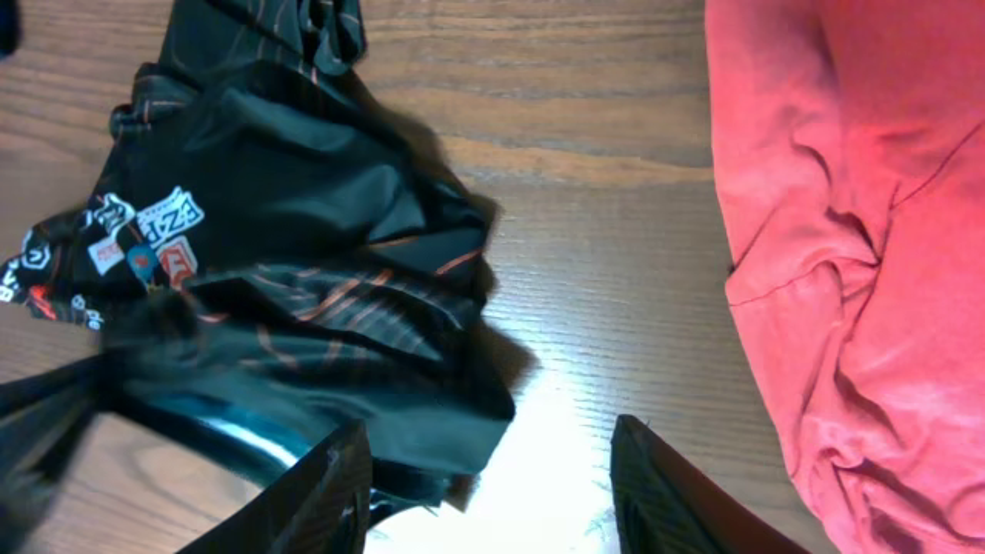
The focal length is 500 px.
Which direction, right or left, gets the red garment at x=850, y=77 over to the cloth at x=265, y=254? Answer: Left
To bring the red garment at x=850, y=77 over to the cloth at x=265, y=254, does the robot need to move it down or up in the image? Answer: Down
